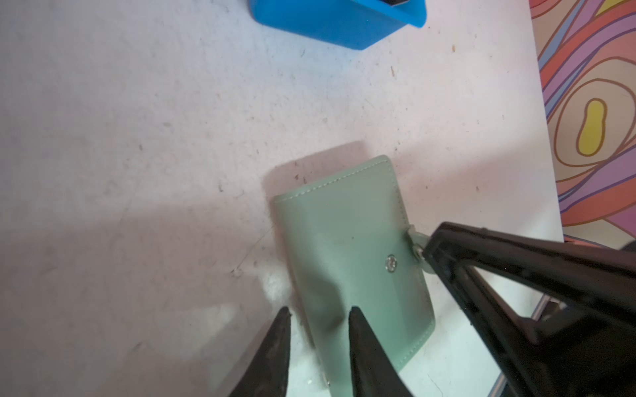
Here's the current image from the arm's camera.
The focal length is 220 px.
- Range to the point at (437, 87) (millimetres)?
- around 199 mm
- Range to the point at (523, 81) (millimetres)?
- around 344 mm
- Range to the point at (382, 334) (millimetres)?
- around 116 mm
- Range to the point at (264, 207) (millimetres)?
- around 106 mm
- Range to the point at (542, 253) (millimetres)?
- around 84 mm
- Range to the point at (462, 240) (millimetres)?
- around 94 mm
